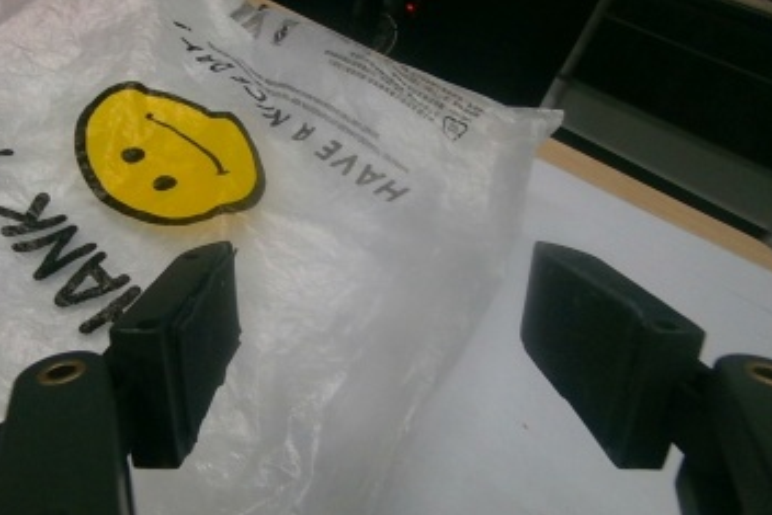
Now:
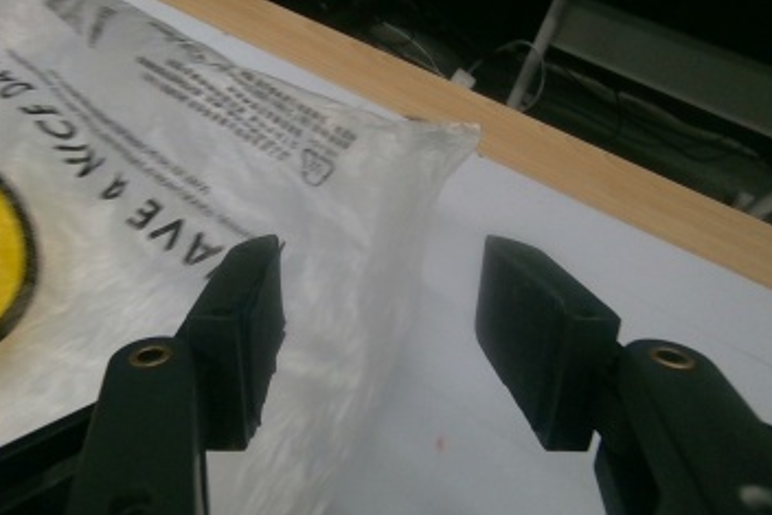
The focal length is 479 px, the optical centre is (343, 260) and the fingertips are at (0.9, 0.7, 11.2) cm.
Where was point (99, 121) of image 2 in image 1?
[289, 90]
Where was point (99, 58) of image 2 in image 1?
[285, 51]
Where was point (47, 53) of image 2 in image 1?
[235, 47]
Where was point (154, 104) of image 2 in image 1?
[339, 79]
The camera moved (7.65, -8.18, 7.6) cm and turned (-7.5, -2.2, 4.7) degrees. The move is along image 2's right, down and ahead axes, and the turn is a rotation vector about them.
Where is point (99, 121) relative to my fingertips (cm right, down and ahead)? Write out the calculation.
Match in image 1: (289, 90)
Lens distortion: small
With the camera's turn undone = (289, 90) rotated by (7.5, 2.2, -4.7) degrees = (288, 21)
Shift in x = 288 - 99 = 189 px
Pixels from centre = 288 - 343 = -55 px
Depth = (focal length × move right - pixels from centre × move ahead) / shift = (479 × 7.65 - (-55) × 7.6) / 189 = (3664.35 - (-418)) / 189 = 4082.35 / 189 = 21.6 cm
Right of the camera = (x - centre x) × depth / focal length = (99 - 343) × 21.6 / 479 = -11.0 cm
Down from the camera = (y - centre y) × depth / focal length = (121 - 260) × 21.6 / 479 = -6.3 cm
Offset = (right, down, depth) - fingertips = (-11.0, -6.3, 21.6) - (0.9, 0.7, 11.2) = (-11.9, -7.0, 10.4) cm
Between the fingers? no
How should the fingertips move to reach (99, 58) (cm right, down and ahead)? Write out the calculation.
Match in image 1: (285, 51)
Lens distortion: small
With the camera's turn undone = (285, 51) rotated by (7.5, 2.2, -4.7) degrees = (280, -22)
Shift in x = 280 - 99 = 181 px
Pixels from centre = 280 - 343 = -63 px
Depth = (focal length × move right - pixels from centre × move ahead) / shift = (479 × 7.65 - (-63) × 7.6) / 181 = (3664.35 - (-478.8)) / 181 = 4143.15 / 181 = 22.9 cm
Right of the camera ≈ -11.8 cm
Down from the camera ≈ -9.8 cm
Offset = (right, down, depth) - fingertips = (-11.8, -9.8, 22.9) - (0.9, 0.7, 11.2) = (-12.7, -10.5, 11.7) cm
Between the fingers? no
